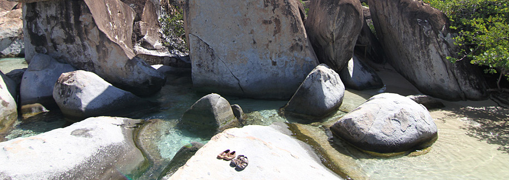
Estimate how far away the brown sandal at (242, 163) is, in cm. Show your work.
Opposite edges: (241, 154), (241, 170)
Real size ≈ 15.4 cm
Size in pixels = 170 - 154 = 16 px
Focal length ≈ 320 px
Depth = focal length × real size / size in pixels = 320 × 15.4 / 16 = 308.0 cm
